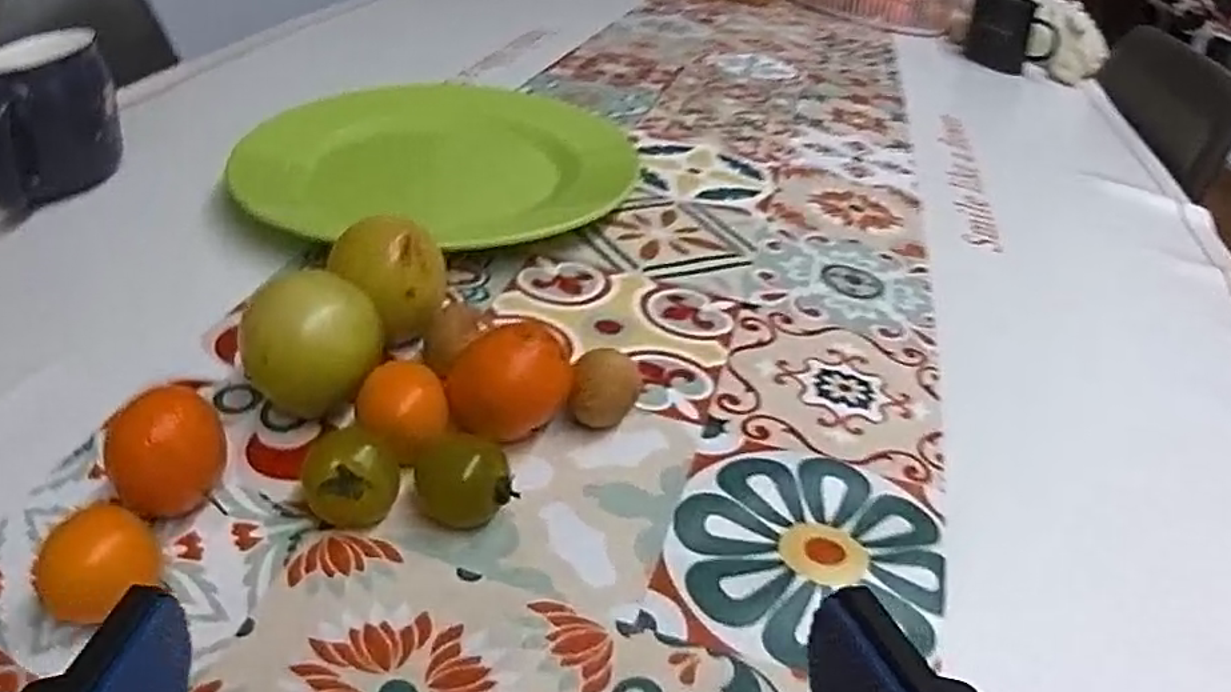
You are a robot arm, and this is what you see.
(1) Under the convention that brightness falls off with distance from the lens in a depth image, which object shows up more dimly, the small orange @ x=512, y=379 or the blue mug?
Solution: The blue mug
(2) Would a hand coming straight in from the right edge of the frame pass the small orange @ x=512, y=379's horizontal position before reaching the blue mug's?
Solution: Yes
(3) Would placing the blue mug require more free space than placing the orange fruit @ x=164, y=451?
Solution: Yes
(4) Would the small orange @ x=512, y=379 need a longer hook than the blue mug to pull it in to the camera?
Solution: No
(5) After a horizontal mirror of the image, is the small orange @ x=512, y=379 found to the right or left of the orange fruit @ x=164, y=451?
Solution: Left
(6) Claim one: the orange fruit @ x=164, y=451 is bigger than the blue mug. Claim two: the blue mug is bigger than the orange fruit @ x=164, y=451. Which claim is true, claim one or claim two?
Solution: Claim two
